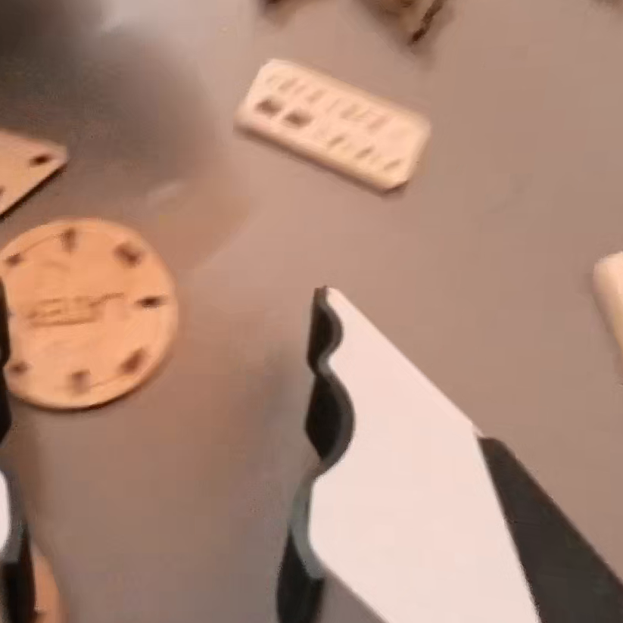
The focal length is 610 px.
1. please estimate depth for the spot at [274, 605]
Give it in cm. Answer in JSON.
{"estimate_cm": 14}
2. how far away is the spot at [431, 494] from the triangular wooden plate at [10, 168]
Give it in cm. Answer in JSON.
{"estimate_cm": 14}
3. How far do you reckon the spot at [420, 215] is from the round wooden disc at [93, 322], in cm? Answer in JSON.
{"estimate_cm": 10}
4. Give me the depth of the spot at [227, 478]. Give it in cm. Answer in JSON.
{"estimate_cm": 15}
